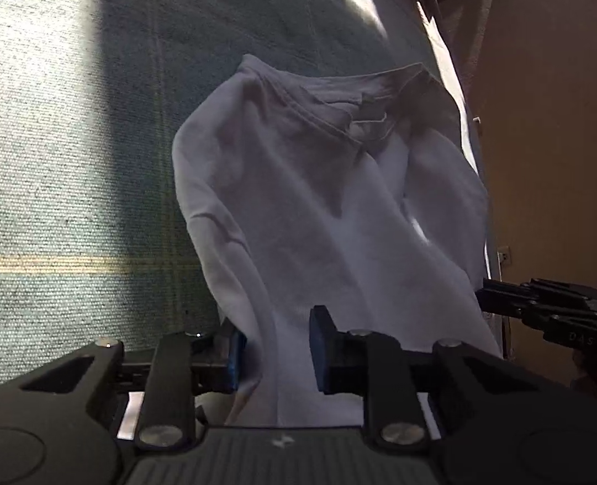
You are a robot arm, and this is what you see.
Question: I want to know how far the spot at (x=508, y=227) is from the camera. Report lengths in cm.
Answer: 166.1 cm.

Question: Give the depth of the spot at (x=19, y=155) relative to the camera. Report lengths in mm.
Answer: 126 mm.

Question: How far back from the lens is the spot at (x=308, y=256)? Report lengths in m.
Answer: 0.233 m.

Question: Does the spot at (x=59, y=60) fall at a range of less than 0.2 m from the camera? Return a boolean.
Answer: True

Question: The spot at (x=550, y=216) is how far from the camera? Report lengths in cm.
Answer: 153.4 cm.

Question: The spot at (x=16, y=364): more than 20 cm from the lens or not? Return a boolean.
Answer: False

